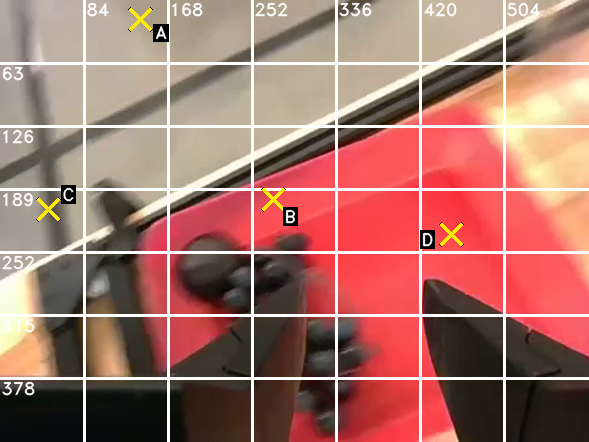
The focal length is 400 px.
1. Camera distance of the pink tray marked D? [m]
0.303 metres.
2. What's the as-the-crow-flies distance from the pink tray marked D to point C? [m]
It comes to 1.669 metres.
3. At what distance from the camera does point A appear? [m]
Around 1.931 metres.
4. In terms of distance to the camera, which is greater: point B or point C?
Point C is the more distant one.
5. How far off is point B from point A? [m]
They're about 2.000 metres apart.
